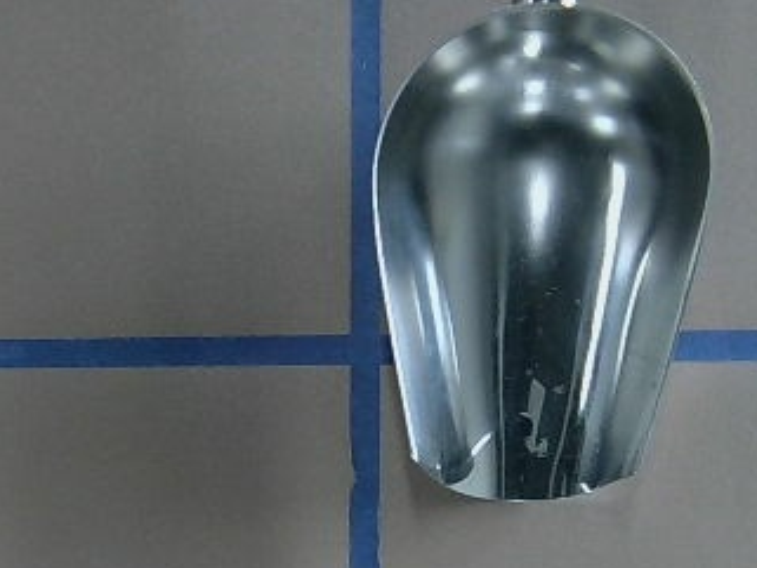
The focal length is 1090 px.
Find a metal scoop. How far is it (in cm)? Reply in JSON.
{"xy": [541, 274], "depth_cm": 32.5}
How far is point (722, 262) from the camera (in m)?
0.350
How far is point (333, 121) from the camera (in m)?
0.364
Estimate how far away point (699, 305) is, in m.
0.351
